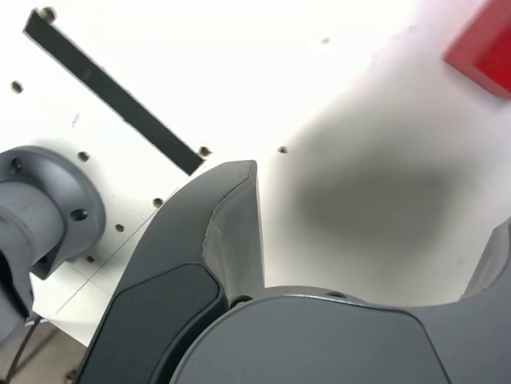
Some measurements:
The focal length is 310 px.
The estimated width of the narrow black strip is 0.7 in.
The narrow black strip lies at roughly 8.3 in from the camera.
